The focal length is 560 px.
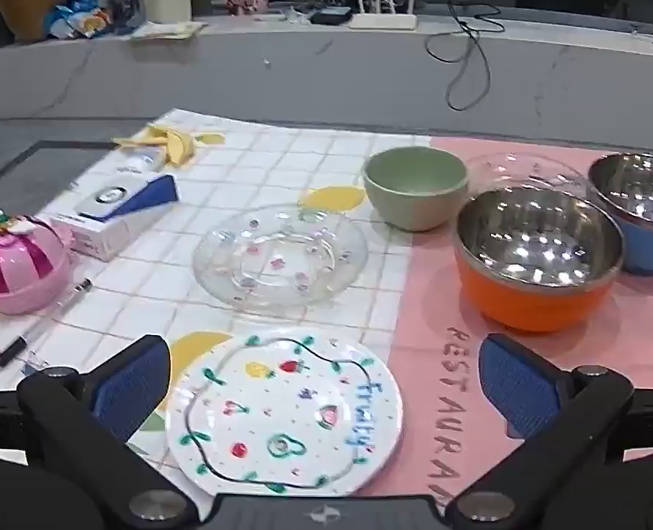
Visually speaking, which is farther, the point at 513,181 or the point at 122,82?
the point at 122,82

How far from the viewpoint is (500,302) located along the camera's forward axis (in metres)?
0.354

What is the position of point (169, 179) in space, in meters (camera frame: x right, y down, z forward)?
(-0.157, -0.084, 0.540)

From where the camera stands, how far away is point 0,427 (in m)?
0.086

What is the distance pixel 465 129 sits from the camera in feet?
5.106

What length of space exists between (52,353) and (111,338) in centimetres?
4.9

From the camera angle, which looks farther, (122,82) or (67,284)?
(122,82)

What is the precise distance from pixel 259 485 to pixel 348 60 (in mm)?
1419

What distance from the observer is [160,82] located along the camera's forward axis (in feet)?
5.591

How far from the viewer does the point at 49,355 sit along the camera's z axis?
38.7 centimetres

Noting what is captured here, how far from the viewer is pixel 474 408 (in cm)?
33.8

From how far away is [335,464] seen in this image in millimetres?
304

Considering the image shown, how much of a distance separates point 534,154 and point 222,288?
38.2 centimetres

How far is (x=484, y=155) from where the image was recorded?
0.579 m

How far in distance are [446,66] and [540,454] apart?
1.529 meters

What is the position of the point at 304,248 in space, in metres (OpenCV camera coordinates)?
(-0.019, -0.014, 0.480)

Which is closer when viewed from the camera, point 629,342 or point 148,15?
point 629,342

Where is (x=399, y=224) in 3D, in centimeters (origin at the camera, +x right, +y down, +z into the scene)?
(6.3, -3.5, 48.5)

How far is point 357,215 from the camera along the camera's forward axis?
523 millimetres

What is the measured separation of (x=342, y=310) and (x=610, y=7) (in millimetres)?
1628

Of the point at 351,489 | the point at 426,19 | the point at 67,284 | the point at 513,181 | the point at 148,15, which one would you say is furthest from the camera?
the point at 148,15

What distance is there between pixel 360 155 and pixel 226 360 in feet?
1.089

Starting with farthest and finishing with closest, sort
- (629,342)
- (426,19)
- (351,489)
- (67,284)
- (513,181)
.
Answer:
(426,19)
(513,181)
(67,284)
(629,342)
(351,489)
